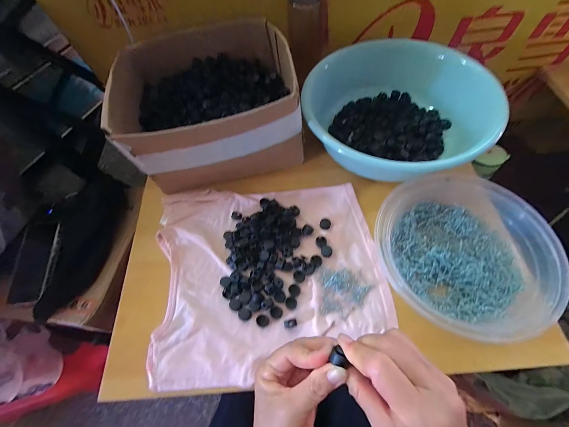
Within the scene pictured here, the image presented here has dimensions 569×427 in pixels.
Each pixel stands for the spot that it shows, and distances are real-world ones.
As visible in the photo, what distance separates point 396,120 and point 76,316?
2.171 ft

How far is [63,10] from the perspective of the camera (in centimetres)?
41.1

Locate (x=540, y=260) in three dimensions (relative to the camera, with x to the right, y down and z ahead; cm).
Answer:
(33.2, 6.1, 31.5)

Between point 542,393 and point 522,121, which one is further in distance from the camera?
point 522,121

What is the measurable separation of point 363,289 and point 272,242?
14.5 centimetres

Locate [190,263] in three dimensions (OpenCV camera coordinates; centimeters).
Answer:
(-14.8, 7.9, 38.4)

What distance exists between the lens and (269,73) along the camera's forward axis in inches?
18.48

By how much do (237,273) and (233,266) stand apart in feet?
0.043

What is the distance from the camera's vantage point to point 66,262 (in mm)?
463

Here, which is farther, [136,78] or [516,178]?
[516,178]

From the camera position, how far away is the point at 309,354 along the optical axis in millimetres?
218

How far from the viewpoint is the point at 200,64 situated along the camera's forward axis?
0.458 m

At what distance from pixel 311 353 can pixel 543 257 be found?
33.2 centimetres

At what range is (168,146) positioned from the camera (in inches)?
13.58

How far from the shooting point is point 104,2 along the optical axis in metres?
0.423

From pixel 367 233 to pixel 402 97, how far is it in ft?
0.985

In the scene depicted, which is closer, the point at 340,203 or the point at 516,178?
the point at 340,203

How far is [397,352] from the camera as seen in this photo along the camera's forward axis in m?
0.183

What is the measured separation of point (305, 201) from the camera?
0.411 metres

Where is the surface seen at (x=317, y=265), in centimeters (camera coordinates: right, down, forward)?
(4.9, 7.6, 35.8)

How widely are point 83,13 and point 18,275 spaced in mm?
500

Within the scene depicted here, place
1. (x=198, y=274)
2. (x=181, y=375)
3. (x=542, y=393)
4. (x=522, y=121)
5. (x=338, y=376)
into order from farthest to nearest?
(x=522, y=121) > (x=542, y=393) > (x=198, y=274) > (x=181, y=375) > (x=338, y=376)

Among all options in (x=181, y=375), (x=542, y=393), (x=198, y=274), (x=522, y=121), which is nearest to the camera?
(x=181, y=375)
